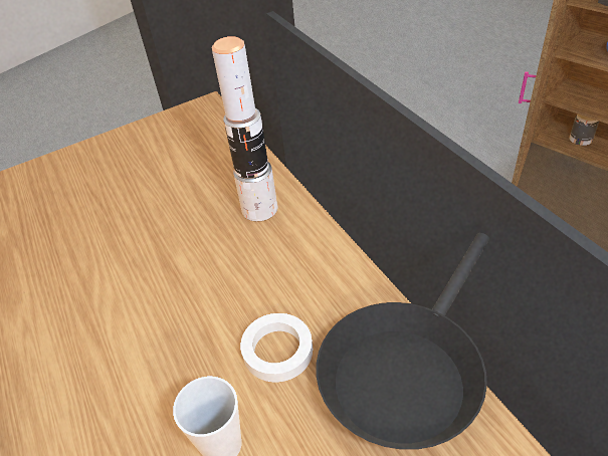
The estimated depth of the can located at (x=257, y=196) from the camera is 1083 millimetres.
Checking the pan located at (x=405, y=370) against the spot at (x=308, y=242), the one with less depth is the pan located at (x=405, y=370).
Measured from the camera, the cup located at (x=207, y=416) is 805 millimetres away.
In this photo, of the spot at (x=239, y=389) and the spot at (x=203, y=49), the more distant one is the spot at (x=203, y=49).
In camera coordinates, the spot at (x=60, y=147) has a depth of 2673 millimetres.
